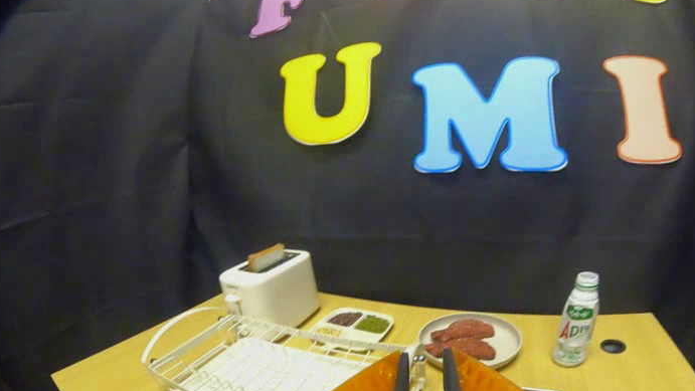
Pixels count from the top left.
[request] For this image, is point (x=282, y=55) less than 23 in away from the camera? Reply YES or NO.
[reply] NO
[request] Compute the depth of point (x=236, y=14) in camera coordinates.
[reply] 1005 mm
